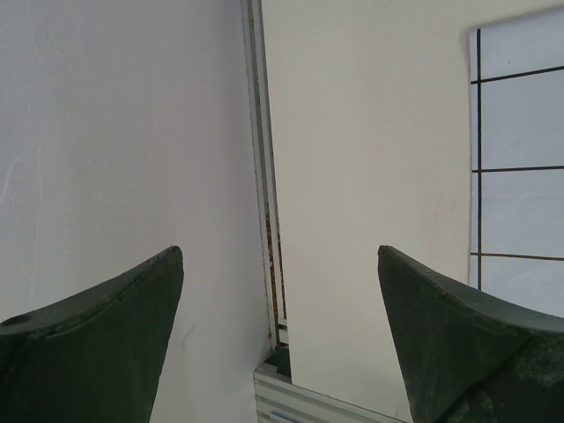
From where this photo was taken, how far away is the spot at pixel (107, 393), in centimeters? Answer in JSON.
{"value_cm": 8.5}
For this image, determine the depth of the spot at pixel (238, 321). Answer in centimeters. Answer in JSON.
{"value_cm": 50.7}
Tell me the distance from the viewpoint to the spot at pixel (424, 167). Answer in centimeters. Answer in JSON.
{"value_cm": 35.5}
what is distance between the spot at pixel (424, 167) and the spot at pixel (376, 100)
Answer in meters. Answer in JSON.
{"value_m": 0.089}
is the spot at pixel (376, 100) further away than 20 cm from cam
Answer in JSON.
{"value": true}
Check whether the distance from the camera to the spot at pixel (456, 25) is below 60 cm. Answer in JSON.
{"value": true}
